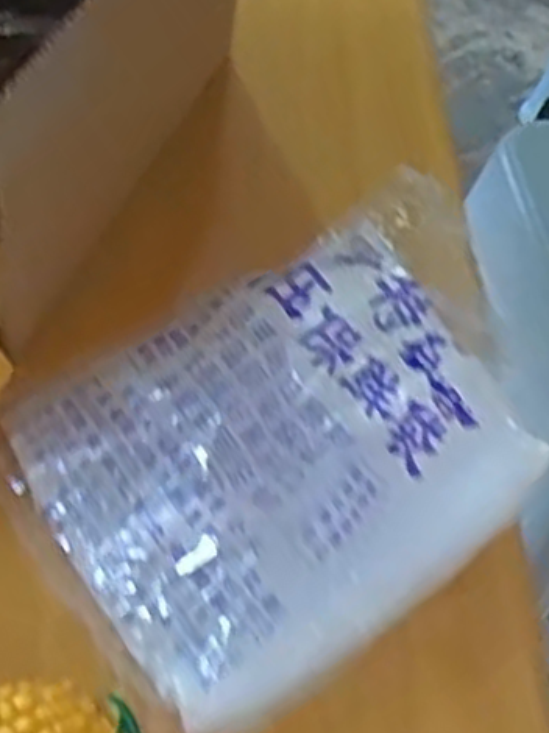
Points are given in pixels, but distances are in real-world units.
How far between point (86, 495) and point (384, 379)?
10.6 centimetres

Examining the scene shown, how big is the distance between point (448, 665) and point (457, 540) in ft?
0.131

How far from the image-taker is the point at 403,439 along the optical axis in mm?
370

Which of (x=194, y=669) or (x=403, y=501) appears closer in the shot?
(x=194, y=669)

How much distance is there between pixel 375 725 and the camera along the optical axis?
0.354 m

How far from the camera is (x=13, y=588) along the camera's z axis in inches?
14.18

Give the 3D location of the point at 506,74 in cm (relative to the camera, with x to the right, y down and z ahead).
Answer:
(32.8, -41.8, 156.0)

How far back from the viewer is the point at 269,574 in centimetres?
33.6

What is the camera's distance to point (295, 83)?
53.4cm

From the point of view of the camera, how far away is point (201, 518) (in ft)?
1.122

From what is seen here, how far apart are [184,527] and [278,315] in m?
0.077

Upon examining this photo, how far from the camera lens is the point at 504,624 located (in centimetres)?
37.4

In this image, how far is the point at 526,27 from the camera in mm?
1610

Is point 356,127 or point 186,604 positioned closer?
point 186,604

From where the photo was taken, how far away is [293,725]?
0.348 meters

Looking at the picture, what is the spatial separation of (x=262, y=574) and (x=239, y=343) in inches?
2.99

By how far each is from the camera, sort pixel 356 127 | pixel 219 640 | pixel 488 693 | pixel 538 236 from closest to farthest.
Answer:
pixel 219 640 → pixel 488 693 → pixel 356 127 → pixel 538 236

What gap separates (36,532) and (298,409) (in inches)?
3.88

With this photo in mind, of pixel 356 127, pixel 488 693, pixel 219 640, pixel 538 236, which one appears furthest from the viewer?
pixel 538 236

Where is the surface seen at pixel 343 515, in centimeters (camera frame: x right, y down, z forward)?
(2.1, 4.6, 34.7)

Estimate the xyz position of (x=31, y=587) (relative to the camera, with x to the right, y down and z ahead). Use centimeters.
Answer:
(-8.1, 7.3, 36.1)

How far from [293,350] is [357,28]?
0.265m

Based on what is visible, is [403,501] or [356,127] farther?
[356,127]
